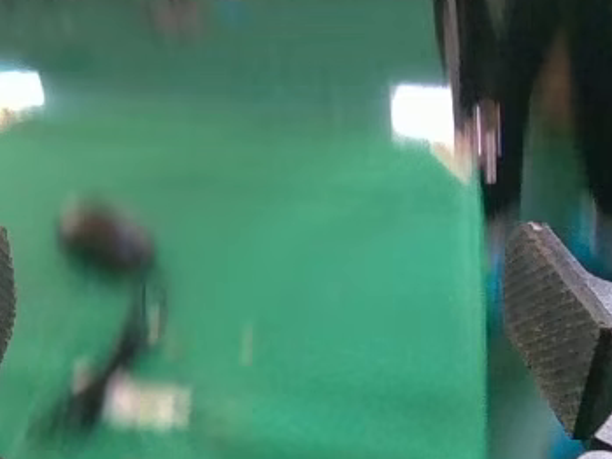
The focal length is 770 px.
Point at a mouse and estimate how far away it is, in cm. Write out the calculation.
Pixel: (109, 242)
Edges: (93, 267), (120, 213)
Size in pixels = √((120 − 93)² + (267 − 213)²) = 60 px
Actual size ≈ 5.9 cm
Distance = focal length × actual size / size in pixels = 770 × 5.9 / 60 = 75.7 cm
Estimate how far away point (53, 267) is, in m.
0.707
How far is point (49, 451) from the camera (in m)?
0.565
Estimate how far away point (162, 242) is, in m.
0.724
